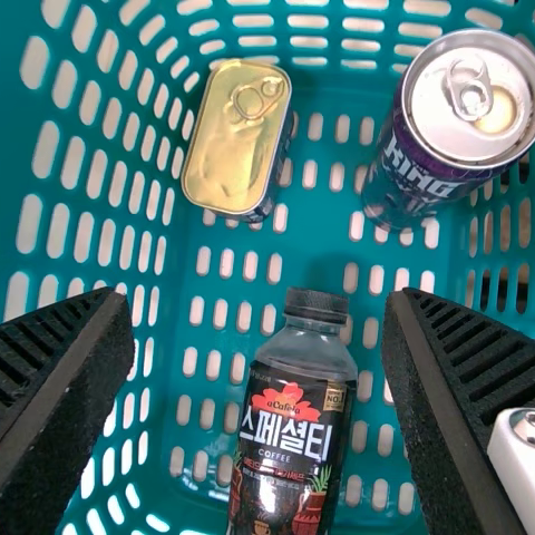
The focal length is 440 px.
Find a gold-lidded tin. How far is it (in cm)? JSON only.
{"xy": [236, 136], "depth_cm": 28.0}
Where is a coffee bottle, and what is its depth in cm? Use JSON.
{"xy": [293, 435], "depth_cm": 24.1}
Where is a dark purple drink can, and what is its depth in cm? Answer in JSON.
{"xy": [470, 99], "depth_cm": 16.7}
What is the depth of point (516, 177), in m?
0.23
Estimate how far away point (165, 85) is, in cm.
28.2
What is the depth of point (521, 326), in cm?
21.6
